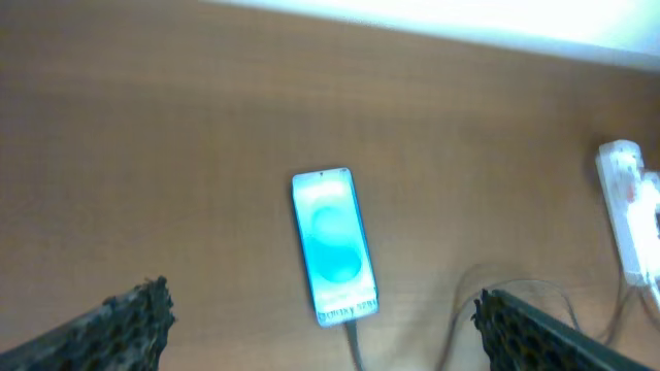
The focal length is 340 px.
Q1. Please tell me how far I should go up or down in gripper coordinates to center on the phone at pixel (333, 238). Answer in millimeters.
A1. down 147 mm

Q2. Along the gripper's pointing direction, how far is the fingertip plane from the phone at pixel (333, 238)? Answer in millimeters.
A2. 243 mm

